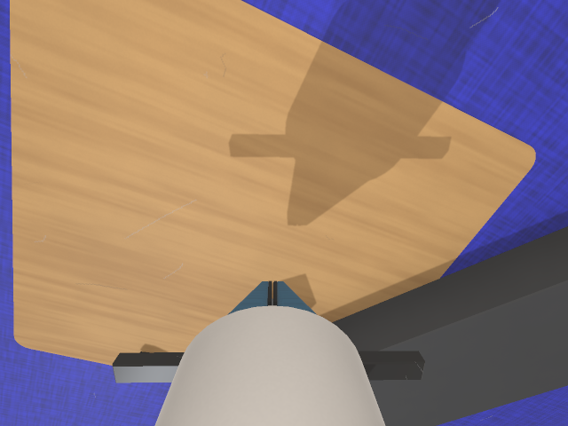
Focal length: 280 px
To bring the jaws onto the box at pixel (x=474, y=335) vertically in the wrist view, the gripper should travel 0.039 m down.
Taken left-right from the claw, the box at pixel (x=474, y=335) is located 0.120 m right.
The planar move that aligns the end effector with point (x=33, y=375) is 0.192 m left and 0.109 m down.
In the gripper's forward direction, the gap from the tips to the box at pixel (x=474, y=335) measures 0.007 m.
Relative to the jaws, the side-to-side position of point (x=493, y=302) is 0.127 m right.
To line up on point (x=451, y=418), the camera view shows the gripper should go down.
The horizontal offset in the image from the tool tip to point (x=451, y=418) is 0.131 m right.
